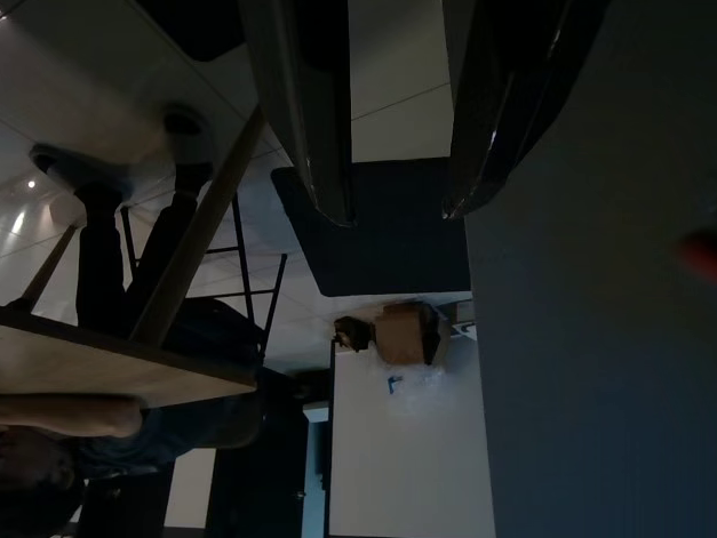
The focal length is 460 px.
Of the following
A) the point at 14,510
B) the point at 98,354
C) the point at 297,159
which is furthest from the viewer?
the point at 14,510

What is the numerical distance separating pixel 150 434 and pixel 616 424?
951 millimetres

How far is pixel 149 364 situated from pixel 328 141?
2.038 ft

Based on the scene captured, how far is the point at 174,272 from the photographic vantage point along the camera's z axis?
757 mm

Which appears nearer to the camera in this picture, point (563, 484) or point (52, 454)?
point (563, 484)

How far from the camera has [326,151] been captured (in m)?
0.078

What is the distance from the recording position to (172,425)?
1074 millimetres

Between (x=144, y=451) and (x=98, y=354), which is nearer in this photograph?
(x=98, y=354)

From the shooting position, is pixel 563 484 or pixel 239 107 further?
pixel 239 107

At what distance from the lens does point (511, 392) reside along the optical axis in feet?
1.480

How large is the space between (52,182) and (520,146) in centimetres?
162.8

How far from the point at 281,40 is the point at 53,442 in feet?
3.805

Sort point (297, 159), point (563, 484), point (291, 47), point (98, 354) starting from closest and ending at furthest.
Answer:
point (291, 47)
point (297, 159)
point (563, 484)
point (98, 354)

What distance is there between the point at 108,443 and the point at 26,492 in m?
0.185

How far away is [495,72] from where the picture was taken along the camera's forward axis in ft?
0.231

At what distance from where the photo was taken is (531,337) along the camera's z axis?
18.36 inches

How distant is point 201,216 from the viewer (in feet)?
2.679

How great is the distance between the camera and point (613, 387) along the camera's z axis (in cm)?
41.4

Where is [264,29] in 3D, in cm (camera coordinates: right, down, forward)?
(-1.3, -3.3, 6.3)

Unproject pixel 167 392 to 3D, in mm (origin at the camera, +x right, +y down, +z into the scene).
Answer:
(-319, 206, 757)

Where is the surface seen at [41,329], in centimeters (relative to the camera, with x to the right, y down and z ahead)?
(-32.9, 6.3, 47.1)

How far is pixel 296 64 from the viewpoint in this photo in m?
0.063

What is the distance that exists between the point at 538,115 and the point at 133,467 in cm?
118.6
